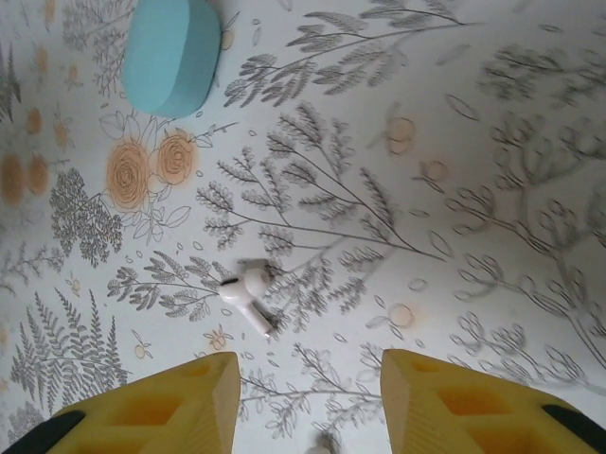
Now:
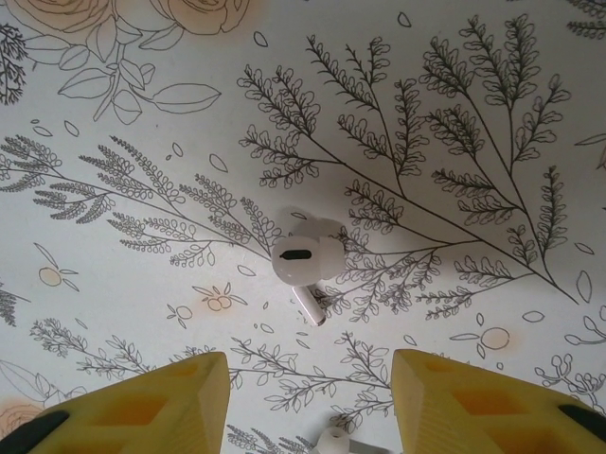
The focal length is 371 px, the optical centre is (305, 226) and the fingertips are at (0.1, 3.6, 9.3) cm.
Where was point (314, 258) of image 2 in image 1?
[240, 281]
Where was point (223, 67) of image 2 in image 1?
[189, 194]
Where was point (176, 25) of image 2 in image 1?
[168, 184]
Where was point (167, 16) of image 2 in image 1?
[164, 182]
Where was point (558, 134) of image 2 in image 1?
[354, 148]
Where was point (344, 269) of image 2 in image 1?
[274, 289]
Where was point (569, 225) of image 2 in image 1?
[397, 200]
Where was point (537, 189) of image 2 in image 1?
[362, 186]
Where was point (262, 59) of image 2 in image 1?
[202, 182]
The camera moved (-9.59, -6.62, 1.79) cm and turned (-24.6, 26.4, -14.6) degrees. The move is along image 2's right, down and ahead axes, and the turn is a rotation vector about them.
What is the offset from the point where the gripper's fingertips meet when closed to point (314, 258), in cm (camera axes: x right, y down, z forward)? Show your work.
Match in image 1: (240, 281)
Lens distortion: small
Corrected for the turn = (240, 281) rotated by (24.6, -26.4, 14.6) degrees = (30, 60)
Parallax in x = 30 - 314 = -284 px
Pixels from centre = 30 - 305 = -275 px
Depth = (focal length * move right - pixels from centre * move ahead) / parallax = (371 * (-9.59) - (-275) * 1.79) / (-284) = (-3557.89 - (-492.25)) / (-284) = -3065.64 / (-284) = 10.8 cm
Right of the camera = (x - centre x) * depth / focal length = (314 - 305) * 10.8 / 371 = 0.3 cm
Down from the camera = (y - centre y) * depth / focal length = (258 - 226) * 10.8 / 371 = 0.9 cm
Offset = (right, down, depth) - fingertips = (0.3, 0.9, 10.8) - (0.1, 3.6, 9.3) = (0.2, -2.7, 1.5) cm
Between the fingers? no
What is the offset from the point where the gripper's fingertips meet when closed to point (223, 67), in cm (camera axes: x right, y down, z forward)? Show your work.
Match in image 1: (189, 194)
Lens distortion: small
Corrected for the turn = (189, 194) rotated by (24.6, -26.4, 14.6) degrees = (-58, -112)
Parallax in x = -58 - 223 = -281 px
Pixels from centre = -58 - 305 = -363 px
Depth = (focal length * move right - pixels from centre * move ahead) / parallax = (371 * (-9.59) - (-363) * 1.79) / (-281) = (-3557.89 - (-649.77)) / (-281) = -2908.12 / (-281) = 10.3 cm
Right of the camera = (x - centre x) * depth / focal length = (223 - 305) * 10.3 / 371 = -2.3 cm
Down from the camera = (y - centre y) * depth / focal length = (67 - 226) * 10.3 / 371 = -4.4 cm
Offset = (right, down, depth) - fingertips = (-2.3, -4.4, 10.3) - (0.1, 3.6, 9.3) = (-2.4, -8.0, 1.0) cm
Between the fingers? no
